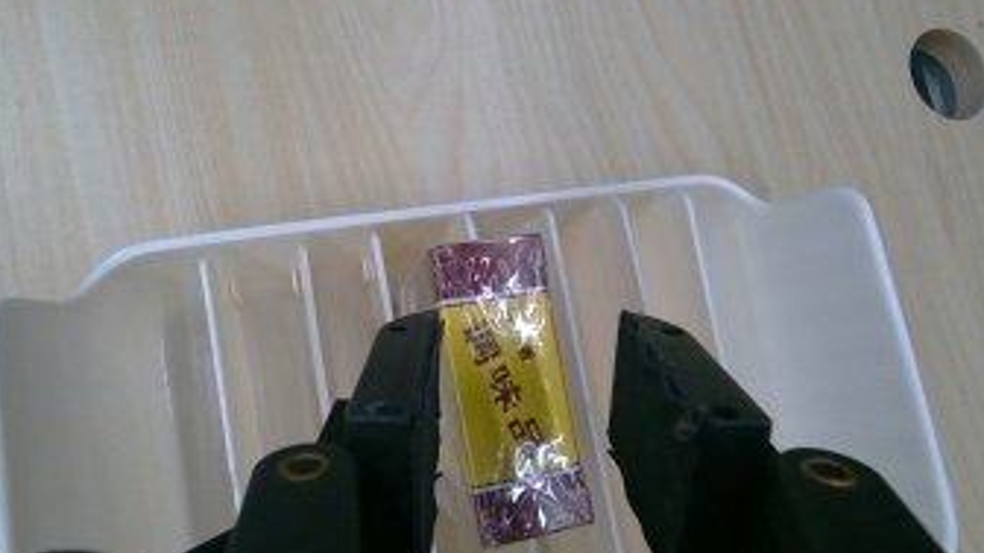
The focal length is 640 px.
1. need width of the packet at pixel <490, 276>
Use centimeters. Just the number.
2.0
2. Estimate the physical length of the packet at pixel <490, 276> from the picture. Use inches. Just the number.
2.3
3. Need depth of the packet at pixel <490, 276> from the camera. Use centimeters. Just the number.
12.4
